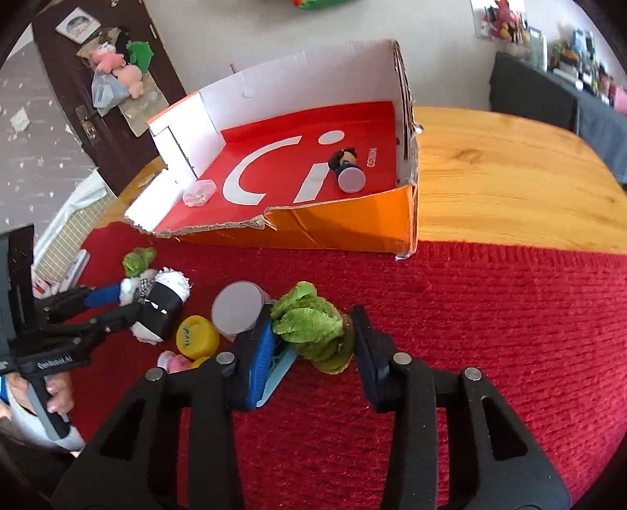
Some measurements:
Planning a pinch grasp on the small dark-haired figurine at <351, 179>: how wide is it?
1.9 centimetres, roughly.
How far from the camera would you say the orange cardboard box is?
The depth is 31.2 centimetres.
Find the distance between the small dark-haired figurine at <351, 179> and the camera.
The camera is 17.6 centimetres from the small dark-haired figurine at <351, 179>.
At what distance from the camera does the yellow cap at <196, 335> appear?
I'd estimate 13.3 centimetres.
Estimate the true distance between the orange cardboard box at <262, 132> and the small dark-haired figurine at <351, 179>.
roughly 20.5 centimetres
